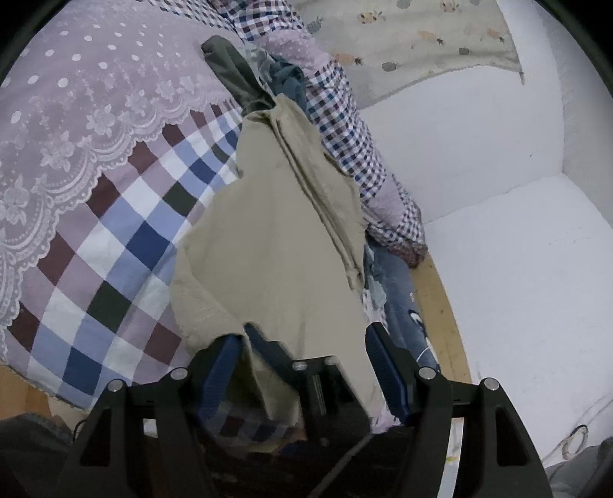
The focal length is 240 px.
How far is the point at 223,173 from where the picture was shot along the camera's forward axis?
0.21 meters

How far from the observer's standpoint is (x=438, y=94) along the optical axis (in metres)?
0.98

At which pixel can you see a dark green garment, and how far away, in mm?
(234, 77), 297 mm

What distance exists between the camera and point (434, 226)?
5.553 feet

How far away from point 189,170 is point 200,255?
0.08 meters

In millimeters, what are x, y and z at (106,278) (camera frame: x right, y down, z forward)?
(-115, 8, 104)

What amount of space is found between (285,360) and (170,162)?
6.94 inches

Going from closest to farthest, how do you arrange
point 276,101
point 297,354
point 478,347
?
point 297,354 < point 276,101 < point 478,347

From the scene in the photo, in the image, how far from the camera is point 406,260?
4.608ft

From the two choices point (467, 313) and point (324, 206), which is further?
point (467, 313)

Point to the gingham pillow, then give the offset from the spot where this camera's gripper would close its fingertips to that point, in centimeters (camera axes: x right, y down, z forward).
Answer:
(341,126), offset (16.0, -59.1, 68.7)

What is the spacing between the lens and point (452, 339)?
1.09 meters

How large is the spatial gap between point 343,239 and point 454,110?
4.547 ft

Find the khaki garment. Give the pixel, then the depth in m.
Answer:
(276, 245), 0.258 m

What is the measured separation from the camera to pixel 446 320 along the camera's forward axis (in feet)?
3.87

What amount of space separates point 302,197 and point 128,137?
334mm

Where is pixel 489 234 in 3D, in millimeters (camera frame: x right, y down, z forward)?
(1442, -243, 1369)

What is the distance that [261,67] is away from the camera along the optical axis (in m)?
0.42

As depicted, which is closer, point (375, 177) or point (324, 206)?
point (324, 206)

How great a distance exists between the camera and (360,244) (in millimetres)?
694
